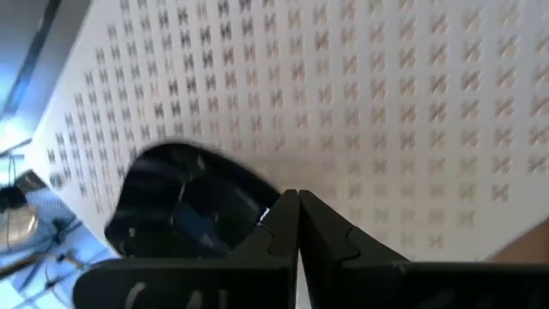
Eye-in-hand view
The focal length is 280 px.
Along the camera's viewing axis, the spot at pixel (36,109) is 18.7 cm out.
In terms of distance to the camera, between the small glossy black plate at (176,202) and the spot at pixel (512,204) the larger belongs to the small glossy black plate at (176,202).
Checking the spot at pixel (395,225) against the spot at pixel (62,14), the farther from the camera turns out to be the spot at pixel (62,14).
